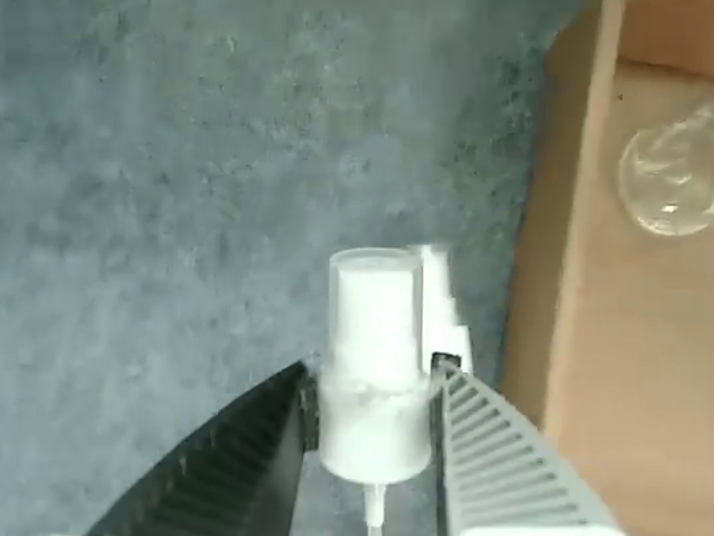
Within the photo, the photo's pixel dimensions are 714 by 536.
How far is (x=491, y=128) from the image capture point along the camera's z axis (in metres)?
0.185

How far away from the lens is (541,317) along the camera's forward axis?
0.157 meters

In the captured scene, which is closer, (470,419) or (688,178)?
(470,419)

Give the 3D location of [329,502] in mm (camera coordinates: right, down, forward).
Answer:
(-9, 73, 184)

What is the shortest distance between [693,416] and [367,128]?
0.133 metres

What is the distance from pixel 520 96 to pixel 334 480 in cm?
13.1

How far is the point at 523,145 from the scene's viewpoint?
0.186 m

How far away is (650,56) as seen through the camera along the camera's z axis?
18.2cm

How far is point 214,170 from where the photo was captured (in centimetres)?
18.2

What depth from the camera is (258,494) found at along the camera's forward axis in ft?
0.304

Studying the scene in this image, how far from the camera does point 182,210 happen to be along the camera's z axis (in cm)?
18.2

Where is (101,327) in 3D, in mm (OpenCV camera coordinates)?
(-78, 18, 181)

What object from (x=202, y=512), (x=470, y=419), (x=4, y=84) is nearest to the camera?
(x=202, y=512)

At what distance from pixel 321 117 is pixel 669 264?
115 mm

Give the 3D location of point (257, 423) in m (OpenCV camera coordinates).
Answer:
(-0.019, 0.029, 0.111)

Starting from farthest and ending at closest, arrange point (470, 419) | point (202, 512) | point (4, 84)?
point (4, 84) > point (470, 419) > point (202, 512)

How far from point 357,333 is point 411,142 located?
0.272 feet

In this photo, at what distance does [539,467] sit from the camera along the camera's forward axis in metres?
0.095

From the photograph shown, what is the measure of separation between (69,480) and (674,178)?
206mm

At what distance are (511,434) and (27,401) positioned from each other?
149 mm

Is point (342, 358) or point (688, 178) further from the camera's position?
point (688, 178)

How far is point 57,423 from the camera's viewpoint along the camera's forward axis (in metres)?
0.181

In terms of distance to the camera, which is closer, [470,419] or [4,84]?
[470,419]
